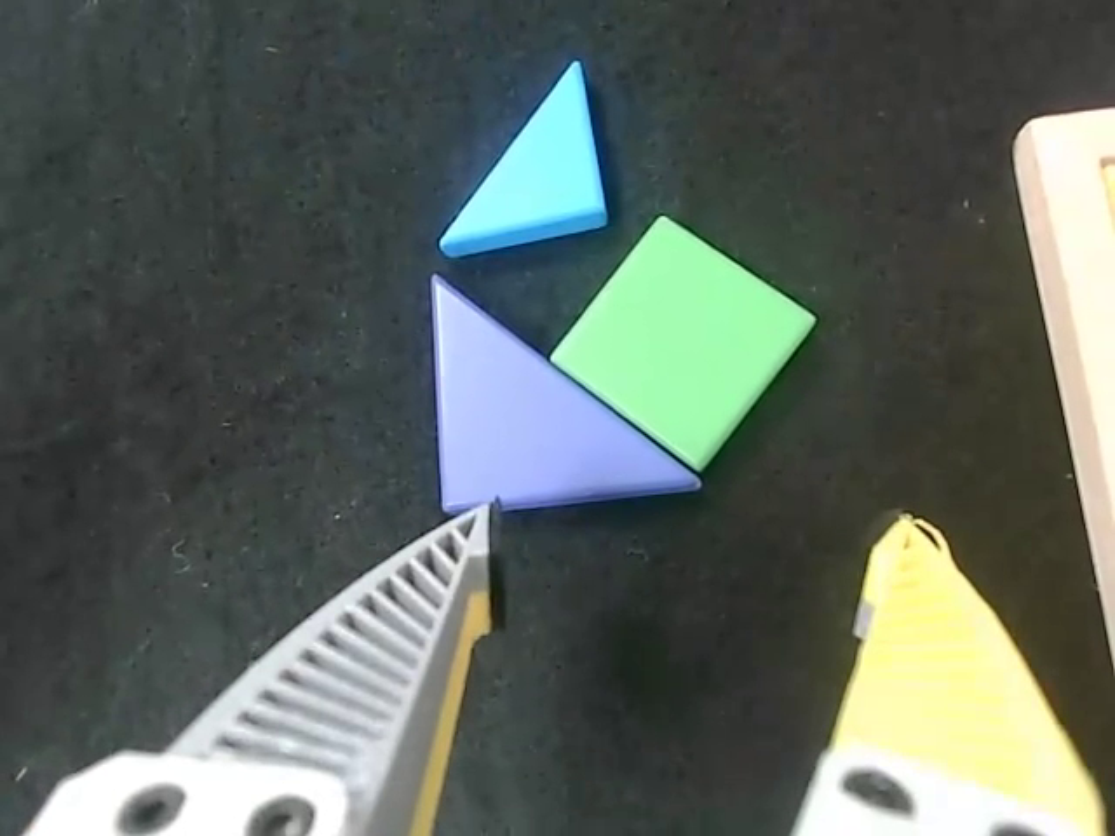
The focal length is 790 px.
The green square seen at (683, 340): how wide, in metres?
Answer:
~0.035 metres
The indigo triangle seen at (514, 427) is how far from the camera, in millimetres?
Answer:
~142 millimetres
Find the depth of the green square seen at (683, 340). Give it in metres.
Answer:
~0.140 metres
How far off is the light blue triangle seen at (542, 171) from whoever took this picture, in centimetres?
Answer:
~15.5 centimetres
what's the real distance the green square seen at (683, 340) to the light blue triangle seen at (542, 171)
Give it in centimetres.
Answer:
~4.5 centimetres
